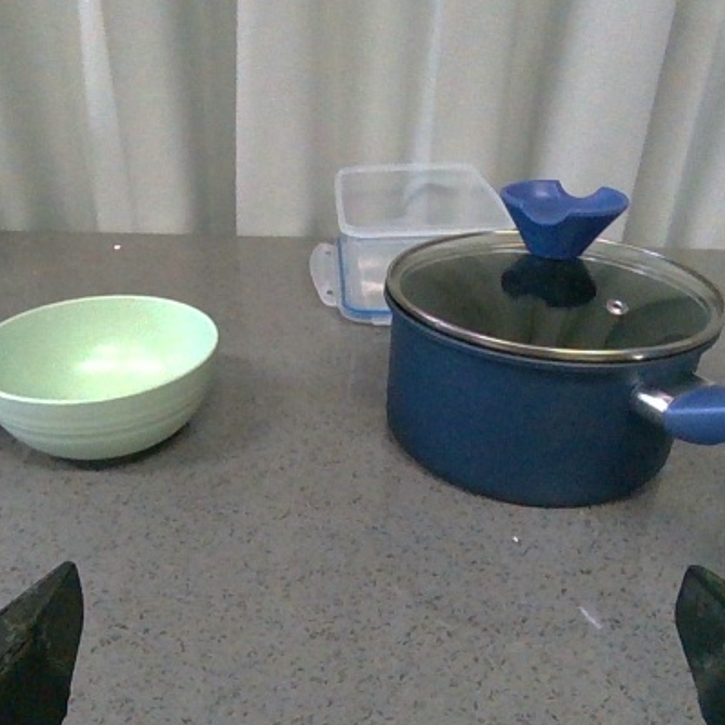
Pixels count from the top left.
the green bowl seen at [84, 377] lateral offset from the gripper axis: 14.5 cm to the left
fingers to the green bowl seen at [84, 377] forward along the approach axis: 32.2 cm
